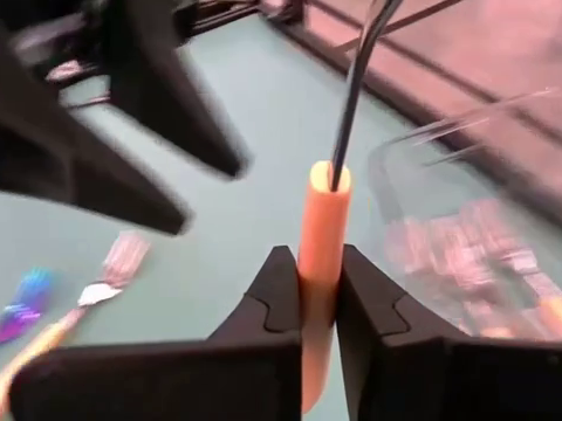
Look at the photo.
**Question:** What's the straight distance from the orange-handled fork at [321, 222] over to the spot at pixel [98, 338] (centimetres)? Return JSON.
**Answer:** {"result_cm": 26.6}

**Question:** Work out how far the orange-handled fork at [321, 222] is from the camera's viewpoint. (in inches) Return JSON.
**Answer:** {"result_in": 3.5}

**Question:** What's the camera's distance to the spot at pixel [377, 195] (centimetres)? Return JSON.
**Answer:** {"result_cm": 36.1}

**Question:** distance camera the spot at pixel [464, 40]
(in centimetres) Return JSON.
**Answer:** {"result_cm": 219.5}

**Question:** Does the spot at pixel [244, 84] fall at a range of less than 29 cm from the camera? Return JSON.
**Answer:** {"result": false}

